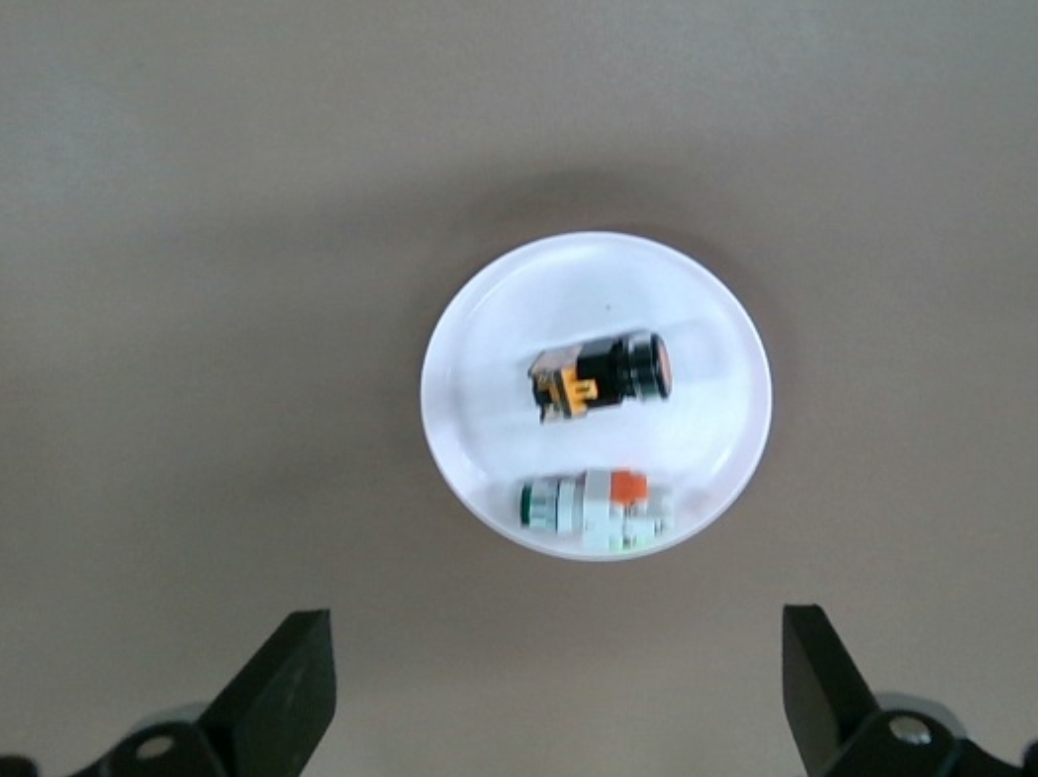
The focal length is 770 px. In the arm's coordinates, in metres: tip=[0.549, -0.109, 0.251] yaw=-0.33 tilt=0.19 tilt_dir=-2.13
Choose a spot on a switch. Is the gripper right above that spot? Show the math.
Switch: at (598, 376)
Where the gripper would land: (602, 315)
Gap right in the picture ≈ -0.001 m
Gap up in the picture ≈ -0.022 m
Picture right, in the arm's axes = (cos(yaw), sin(yaw)) = (cos(-0.33), sin(-0.33)) = (0.946, -0.324)
Picture up, in the arm's axes = (-sin(yaw), cos(yaw)) = (0.324, 0.946)
Move = gap right × picture right + gap up × picture up = -0.001 × (0.946, -0.324) + (-0.022) × (0.324, 0.946) = (-0.008, -0.020) m
Target = tip + move = (0.549, -0.109) + (-0.008, -0.020) = (0.541, -0.129) m
Length of the move = √((-0.008)² + (-0.020)²) = 0.022 m
Lined up (within 0.02 m)? 0.022 ≥ 0.02, so no
